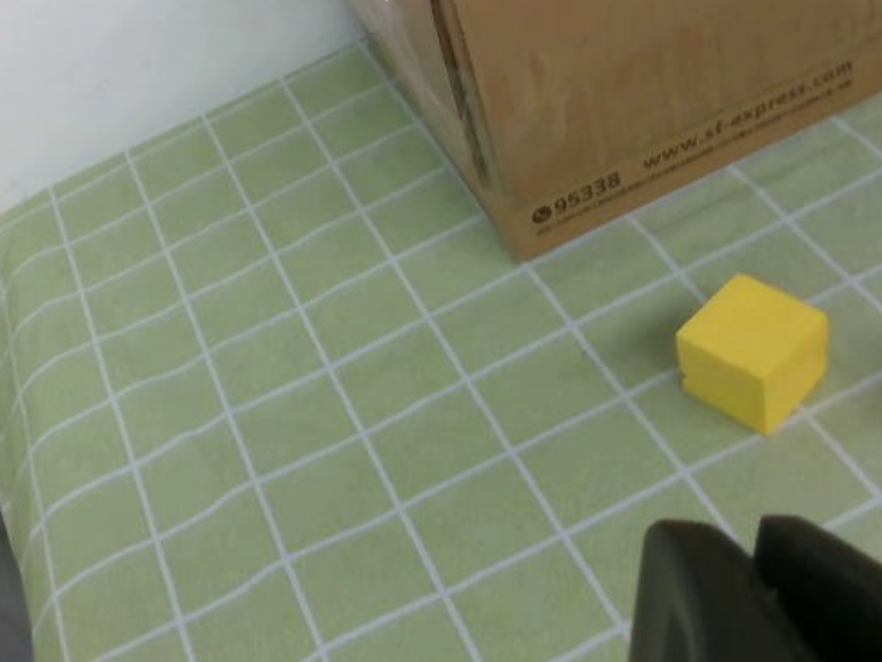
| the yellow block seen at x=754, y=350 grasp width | 5.1 cm. |
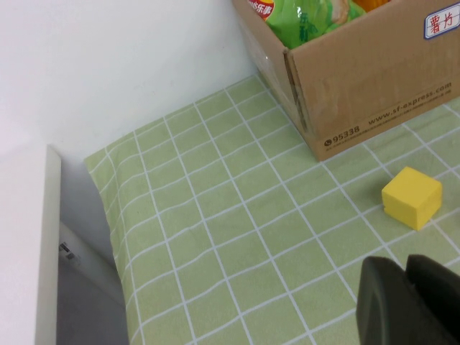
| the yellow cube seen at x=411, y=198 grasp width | 5.1 cm. |
